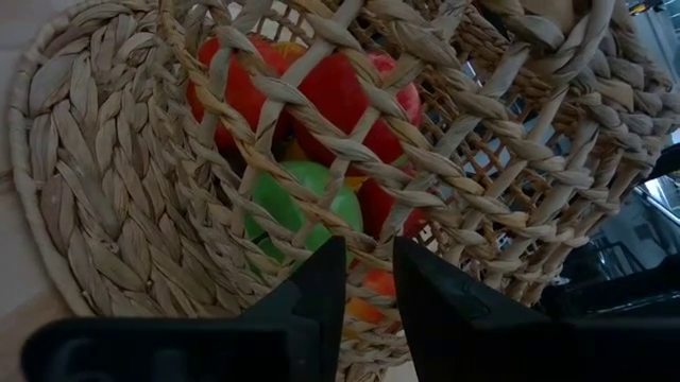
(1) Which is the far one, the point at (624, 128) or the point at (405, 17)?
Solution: the point at (624, 128)
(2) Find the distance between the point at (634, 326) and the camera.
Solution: 3.5 centimetres
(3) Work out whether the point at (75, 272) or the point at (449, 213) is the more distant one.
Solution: the point at (75, 272)
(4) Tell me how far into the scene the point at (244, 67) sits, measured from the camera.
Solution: 11.7 centimetres
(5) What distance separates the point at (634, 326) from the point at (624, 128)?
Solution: 12.0 centimetres
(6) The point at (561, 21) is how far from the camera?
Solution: 10.0 centimetres
